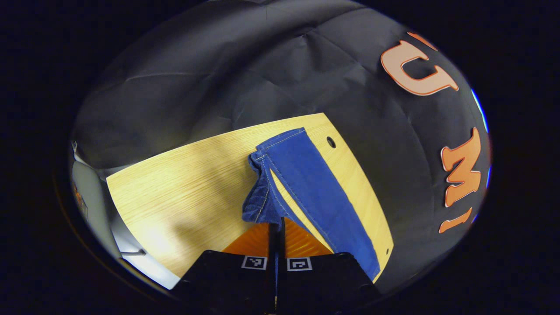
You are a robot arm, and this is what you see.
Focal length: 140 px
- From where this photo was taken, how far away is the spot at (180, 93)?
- about 37 cm
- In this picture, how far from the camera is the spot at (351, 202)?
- about 44 cm
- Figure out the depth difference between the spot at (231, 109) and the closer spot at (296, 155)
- about 33 cm
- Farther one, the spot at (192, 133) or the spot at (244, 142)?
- the spot at (192, 133)
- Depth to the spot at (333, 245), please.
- about 29 cm
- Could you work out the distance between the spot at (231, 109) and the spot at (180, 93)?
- about 34 cm
